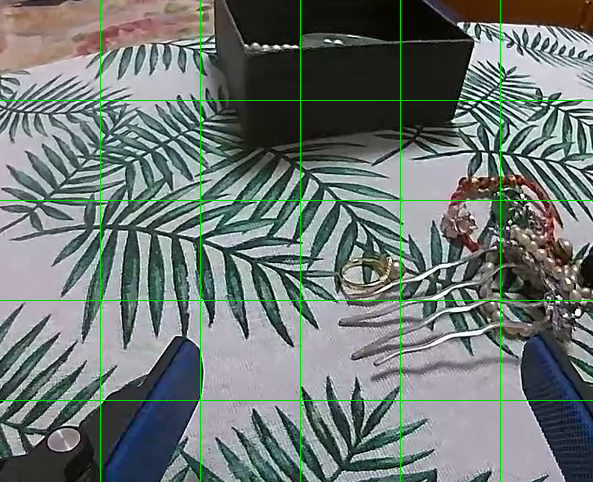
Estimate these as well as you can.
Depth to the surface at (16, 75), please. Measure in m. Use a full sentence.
Relative to the camera, the surface at (16, 75) sits at a depth of 0.311 m.
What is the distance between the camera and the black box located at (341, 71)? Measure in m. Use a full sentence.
The camera is separated from the black box located at (341, 71) by 0.228 m.
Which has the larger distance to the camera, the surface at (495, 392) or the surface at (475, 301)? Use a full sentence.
Out of the surface at (495, 392) and the surface at (475, 301), the one further from the camera is the surface at (475, 301).
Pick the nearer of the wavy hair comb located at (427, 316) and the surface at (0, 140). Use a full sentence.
From the camera's viewpoint, the closer of the wavy hair comb located at (427, 316) and the surface at (0, 140) is the wavy hair comb located at (427, 316).
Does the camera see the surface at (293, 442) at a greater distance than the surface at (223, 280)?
Nope
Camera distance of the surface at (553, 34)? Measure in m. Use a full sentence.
The camera's distance to the surface at (553, 34) comes out to 0.402 m.
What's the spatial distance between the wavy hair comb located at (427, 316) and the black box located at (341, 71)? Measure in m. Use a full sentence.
distance from the wavy hair comb located at (427, 316) to the black box located at (341, 71) is roughly 0.127 m
